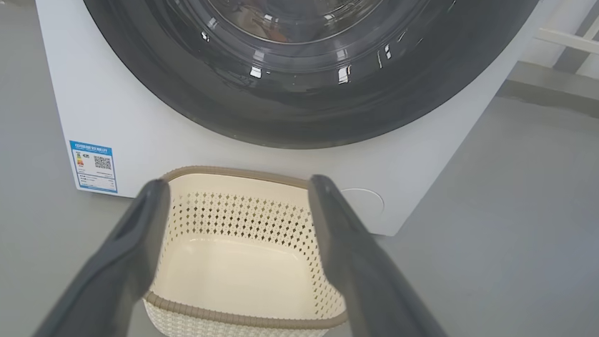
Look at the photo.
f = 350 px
Pixel (14, 86) is at a depth of 62.7 cm.
Of pixel (590, 159) and pixel (562, 255), the one sitting further away is pixel (590, 159).
Measured from the camera, pixel (199, 164) is 49.8 cm away.
